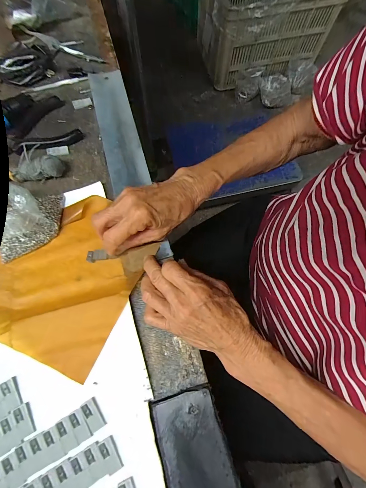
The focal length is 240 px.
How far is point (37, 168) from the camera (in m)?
0.305
